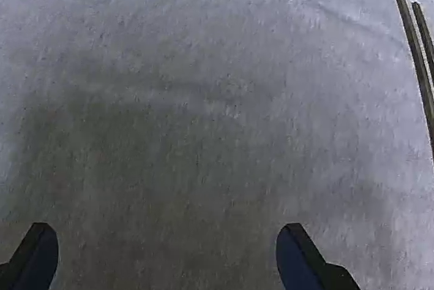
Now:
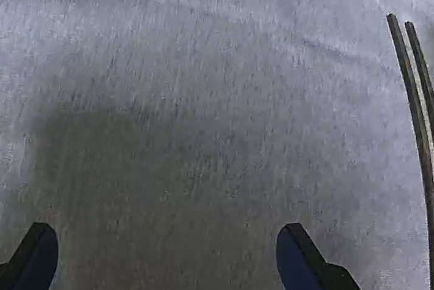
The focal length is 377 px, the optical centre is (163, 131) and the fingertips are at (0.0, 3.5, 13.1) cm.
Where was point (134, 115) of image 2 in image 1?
[159, 57]
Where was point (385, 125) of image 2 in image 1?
[395, 90]
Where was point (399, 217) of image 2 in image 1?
[410, 175]
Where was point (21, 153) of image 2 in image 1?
[46, 85]
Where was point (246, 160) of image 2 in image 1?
[266, 105]
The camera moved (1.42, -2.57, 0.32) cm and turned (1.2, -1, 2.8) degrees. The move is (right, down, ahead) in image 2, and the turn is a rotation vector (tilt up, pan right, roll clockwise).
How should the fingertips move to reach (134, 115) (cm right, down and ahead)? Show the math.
Match in image 1: (159, 57)
Lens distortion: small
With the camera's turn undone = (159, 57) rotated by (-1.2, 1, -2.8) degrees = (162, 65)
Parallax in y = 65 - 115 = -50 px
Pixels from centre = 65 - 131 = -66 px
Depth = (focal length * move down - pixels from centre * move ahead) / parallax = (377 * (-2.57) - (-66) * 0.32) / (-50) = (-968.89 - (-21.12)) / (-50) = -947.77 / (-50) = 19.0 cm
Right of the camera = (x - centre x) * depth / focal length = (134 - 163) * 19.0 / 377 = -1.5 cm
Down from the camera = (y - centre y) * depth / focal length = (115 - 131) * 19.0 / 377 = -0.8 cm
Offset = (right, down, depth) - fingertips = (-1.5, -0.8, 19.0) - (0.0, 3.5, 13.1) = (-1.5, -4.3, 5.9) cm
If I closed now, would that point be between the fingertips? no
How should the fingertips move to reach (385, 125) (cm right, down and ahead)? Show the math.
Match in image 1: (395, 90)
Lens distortion: too large to triangulate
Depth by eye ~ 19.9 cm
Right of the camera ~ 13.4 cm
Down from the camera ~ -0.4 cm
Offset = (right, down, depth) - fingertips = (13.4, -0.4, 19.9) - (0.0, 3.5, 13.1) = (13.4, -3.9, 6.8) cm
If I closed now, would that point be between the fingertips? no
